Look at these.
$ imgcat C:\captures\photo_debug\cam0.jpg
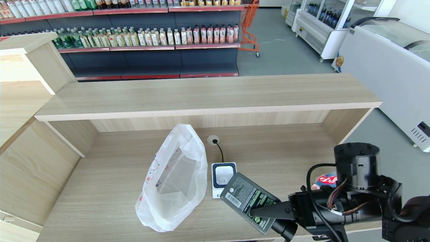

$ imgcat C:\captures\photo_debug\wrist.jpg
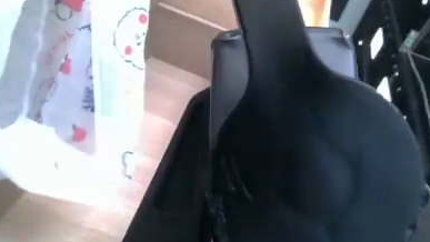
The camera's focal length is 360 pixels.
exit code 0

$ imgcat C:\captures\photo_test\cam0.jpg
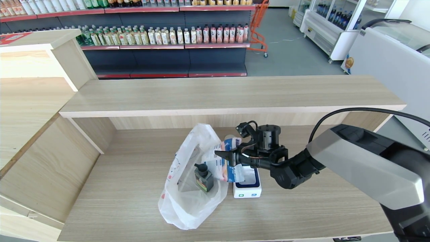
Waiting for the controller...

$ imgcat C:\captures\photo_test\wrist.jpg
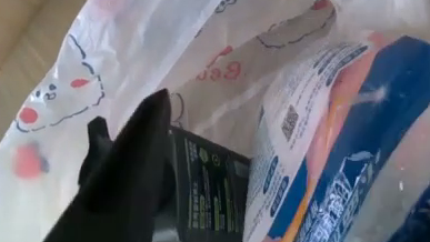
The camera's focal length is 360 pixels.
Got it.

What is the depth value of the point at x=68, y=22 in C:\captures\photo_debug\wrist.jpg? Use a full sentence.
The point at x=68, y=22 in C:\captures\photo_debug\wrist.jpg has a depth from the camera of 46 centimetres.
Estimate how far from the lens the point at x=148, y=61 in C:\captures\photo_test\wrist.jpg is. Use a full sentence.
In camera coordinates, the point at x=148, y=61 in C:\captures\photo_test\wrist.jpg has a depth of 21 centimetres.
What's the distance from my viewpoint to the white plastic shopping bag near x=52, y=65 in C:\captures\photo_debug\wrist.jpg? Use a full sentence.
The distance between the lens and the white plastic shopping bag near x=52, y=65 in C:\captures\photo_debug\wrist.jpg is 49 centimetres.
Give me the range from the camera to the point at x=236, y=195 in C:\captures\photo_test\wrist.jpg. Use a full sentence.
The distance between the camera and the point at x=236, y=195 in C:\captures\photo_test\wrist.jpg comes out to 22 centimetres.
